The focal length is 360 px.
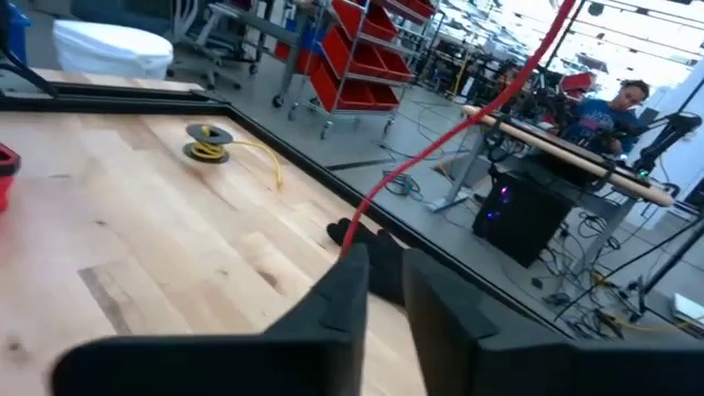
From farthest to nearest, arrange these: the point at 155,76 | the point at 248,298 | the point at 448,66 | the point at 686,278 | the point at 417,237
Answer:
the point at 448,66 → the point at 686,278 → the point at 155,76 → the point at 417,237 → the point at 248,298

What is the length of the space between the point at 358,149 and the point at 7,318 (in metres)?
3.077

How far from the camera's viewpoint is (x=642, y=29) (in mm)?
3840

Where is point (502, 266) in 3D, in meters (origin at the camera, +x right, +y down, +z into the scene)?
(0.934, 0.421, 2.238)

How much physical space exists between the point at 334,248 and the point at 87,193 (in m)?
0.281

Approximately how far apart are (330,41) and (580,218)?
242.8 centimetres

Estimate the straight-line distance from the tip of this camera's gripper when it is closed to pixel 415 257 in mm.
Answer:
15

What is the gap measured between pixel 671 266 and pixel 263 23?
372.2cm

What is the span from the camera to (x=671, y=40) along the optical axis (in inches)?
144.34

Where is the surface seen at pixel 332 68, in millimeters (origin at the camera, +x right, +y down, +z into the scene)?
(-182, -1147, 3117)

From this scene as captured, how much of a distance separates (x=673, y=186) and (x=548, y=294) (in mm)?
959

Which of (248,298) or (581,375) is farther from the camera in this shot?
(248,298)

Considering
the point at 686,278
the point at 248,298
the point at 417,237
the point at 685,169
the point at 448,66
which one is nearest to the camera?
the point at 248,298

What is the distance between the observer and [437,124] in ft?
16.995

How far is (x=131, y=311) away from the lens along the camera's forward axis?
27.9 centimetres

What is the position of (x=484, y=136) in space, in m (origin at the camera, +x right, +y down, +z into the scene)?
(0.909, -0.436, 2.471)

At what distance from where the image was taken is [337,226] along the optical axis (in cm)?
46.2

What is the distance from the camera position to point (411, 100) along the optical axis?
5.366 m

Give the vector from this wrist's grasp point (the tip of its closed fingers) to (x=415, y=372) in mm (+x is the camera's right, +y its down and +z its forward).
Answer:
(45, 138, 213)

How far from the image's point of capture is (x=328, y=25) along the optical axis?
3165 mm

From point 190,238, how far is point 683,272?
378.8 cm

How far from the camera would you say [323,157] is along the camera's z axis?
2.799m

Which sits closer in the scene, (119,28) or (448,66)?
(119,28)

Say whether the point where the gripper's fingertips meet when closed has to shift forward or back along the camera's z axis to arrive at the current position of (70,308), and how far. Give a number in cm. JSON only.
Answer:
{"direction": "forward", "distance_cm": 15.6}

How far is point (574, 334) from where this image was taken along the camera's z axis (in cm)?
181.0

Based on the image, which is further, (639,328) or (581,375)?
(639,328)

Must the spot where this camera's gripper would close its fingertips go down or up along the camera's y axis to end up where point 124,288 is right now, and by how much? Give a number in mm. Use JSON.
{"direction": "down", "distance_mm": 56}
